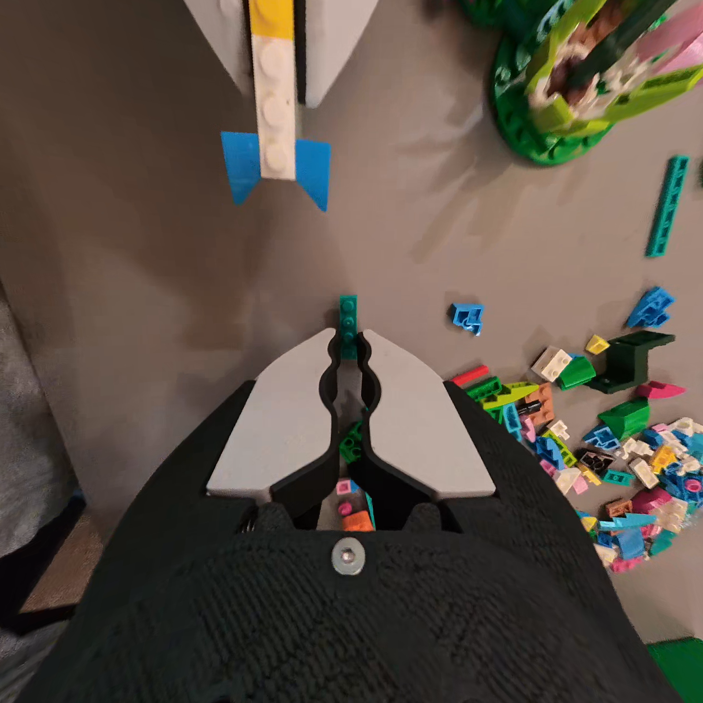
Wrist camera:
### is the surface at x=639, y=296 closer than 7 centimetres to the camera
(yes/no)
no

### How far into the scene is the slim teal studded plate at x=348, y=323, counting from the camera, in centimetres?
13.8 centimetres

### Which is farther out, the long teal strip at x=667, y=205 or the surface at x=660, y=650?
the surface at x=660, y=650

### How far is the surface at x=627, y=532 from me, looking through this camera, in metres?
0.201 metres

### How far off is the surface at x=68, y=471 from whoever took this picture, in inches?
6.0 inches

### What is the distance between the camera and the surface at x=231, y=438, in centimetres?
7.6 centimetres

